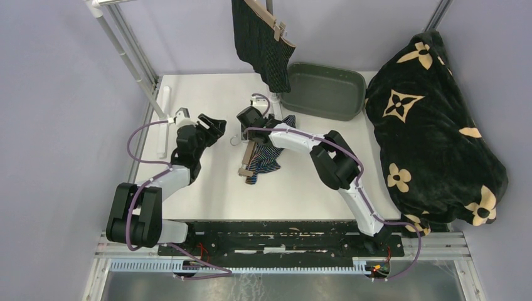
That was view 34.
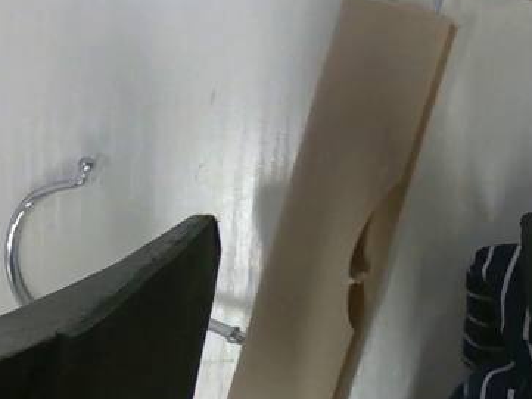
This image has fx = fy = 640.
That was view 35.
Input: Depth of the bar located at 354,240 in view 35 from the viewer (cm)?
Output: 15.1
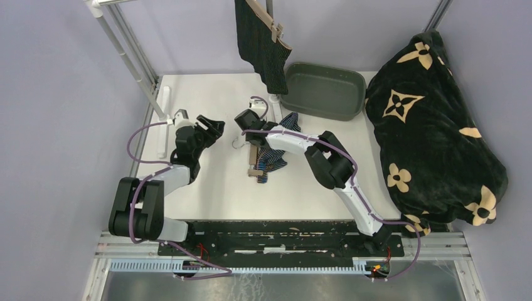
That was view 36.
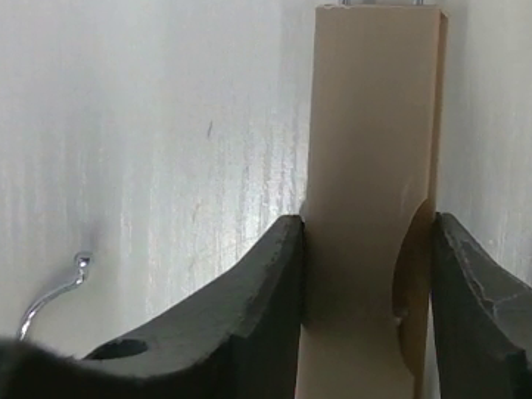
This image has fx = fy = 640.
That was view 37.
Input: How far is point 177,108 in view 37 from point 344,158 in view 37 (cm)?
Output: 5.1
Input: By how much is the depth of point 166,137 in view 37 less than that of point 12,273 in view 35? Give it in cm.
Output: 3.8
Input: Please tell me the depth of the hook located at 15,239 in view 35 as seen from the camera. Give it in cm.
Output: 20.0
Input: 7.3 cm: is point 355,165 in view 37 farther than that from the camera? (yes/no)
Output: yes
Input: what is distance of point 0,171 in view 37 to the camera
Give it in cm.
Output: 17.7
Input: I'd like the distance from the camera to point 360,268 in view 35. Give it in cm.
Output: 15.6
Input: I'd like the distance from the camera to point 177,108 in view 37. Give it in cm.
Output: 16.2
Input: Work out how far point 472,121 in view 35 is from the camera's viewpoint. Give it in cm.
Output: 15.9
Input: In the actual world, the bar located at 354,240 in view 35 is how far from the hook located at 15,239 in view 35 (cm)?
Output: 10.4
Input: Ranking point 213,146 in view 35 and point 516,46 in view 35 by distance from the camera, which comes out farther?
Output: point 213,146 in view 35
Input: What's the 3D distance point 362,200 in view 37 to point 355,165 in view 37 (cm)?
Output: 0.7
